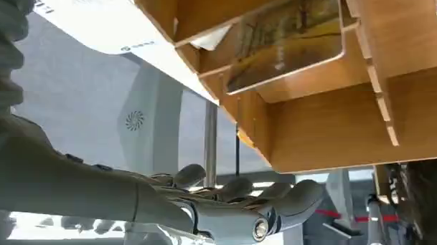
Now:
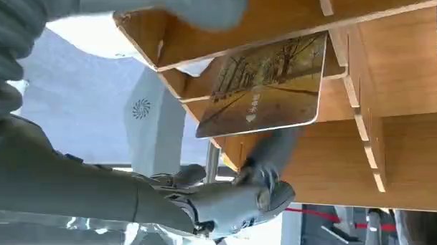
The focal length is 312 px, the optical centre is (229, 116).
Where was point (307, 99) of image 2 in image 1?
[332, 40]
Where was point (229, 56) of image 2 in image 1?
[245, 23]
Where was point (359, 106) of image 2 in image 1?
[371, 57]
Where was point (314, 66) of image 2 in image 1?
[332, 13]
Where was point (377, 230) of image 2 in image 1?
[378, 219]
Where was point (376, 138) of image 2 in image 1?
[385, 93]
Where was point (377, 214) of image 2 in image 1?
[377, 205]
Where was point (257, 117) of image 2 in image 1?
[285, 63]
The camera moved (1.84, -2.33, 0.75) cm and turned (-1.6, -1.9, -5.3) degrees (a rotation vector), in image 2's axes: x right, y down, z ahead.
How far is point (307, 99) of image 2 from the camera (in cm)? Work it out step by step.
Same point in image 1: (332, 40)
Lens distortion: small
Corrected for the turn = (332, 40) rotated by (1.6, 1.9, 5.3) degrees = (351, 40)
Disparity in y = 40 - 99 = -59 px
Pixels from centre = 40 - 116 = -76 px
Depth = (focal length * move down - pixels from centre * move ahead) / disparity = (312 * (-2.33) - (-76) * 0.75) / (-59) = (-726.96 - (-57)) / (-59) = -669.96 / (-59) = 11.4 cm
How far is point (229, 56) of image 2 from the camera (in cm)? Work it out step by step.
Same point in image 1: (245, 23)
Lens distortion: small
Corrected for the turn = (245, 23) rotated by (1.6, 1.9, 5.3) degrees = (265, 16)
Disparity in y = 16 - 56 = -40 px
Pixels from centre = 16 - 116 = -100 px
Depth = (focal length * move down - pixels from centre * move ahead) / disparity = (312 * (-2.33) - (-100) * 0.75) / (-40) = (-726.96 - (-75)) / (-40) = -651.96 / (-40) = 16.3 cm
